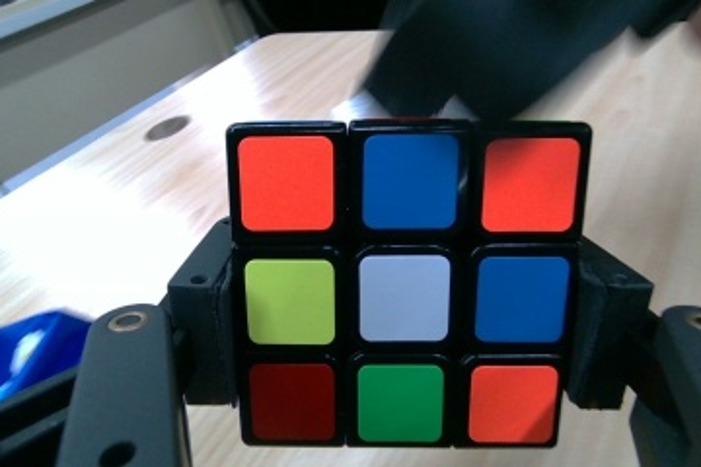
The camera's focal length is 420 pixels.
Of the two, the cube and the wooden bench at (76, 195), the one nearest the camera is the cube.
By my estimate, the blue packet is 194 millimetres from the camera.
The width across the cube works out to 16 millimetres.
